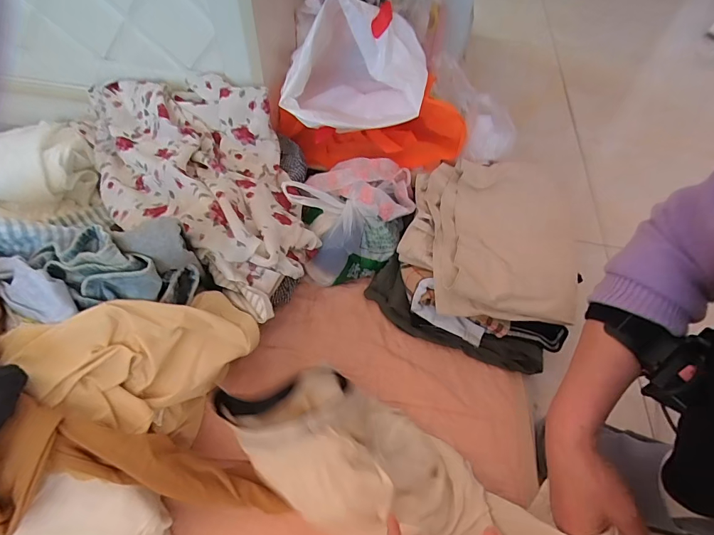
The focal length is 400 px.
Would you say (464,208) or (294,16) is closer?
(464,208)

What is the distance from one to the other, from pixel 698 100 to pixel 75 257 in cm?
162.6

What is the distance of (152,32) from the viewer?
25.33 inches

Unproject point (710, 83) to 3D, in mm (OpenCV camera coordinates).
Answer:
(1103, -573, 1237)

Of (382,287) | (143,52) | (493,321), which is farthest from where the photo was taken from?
(143,52)

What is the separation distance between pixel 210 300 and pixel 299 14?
595 millimetres

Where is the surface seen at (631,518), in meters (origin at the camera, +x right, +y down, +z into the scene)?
(0.230, 0.211, 0.333)

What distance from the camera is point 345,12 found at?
58.1 centimetres

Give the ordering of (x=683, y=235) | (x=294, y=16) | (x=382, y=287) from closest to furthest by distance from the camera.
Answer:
(x=683, y=235), (x=382, y=287), (x=294, y=16)

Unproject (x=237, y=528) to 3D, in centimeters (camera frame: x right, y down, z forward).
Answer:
(-13.6, 29.6, 44.9)

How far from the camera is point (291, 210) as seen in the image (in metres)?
0.60

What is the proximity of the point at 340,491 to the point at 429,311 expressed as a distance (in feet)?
0.83

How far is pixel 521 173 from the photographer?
0.65m

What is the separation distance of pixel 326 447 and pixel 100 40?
735 millimetres

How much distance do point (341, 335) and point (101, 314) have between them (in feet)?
1.00

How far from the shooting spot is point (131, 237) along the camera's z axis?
38.2 centimetres

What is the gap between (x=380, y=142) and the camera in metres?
0.71

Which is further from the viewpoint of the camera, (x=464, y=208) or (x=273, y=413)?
(x=464, y=208)

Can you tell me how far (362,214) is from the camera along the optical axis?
23.92 inches

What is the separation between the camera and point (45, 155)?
62.5cm

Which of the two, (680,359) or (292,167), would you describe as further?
(292,167)

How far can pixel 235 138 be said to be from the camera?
640mm

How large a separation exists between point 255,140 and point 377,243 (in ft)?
0.86
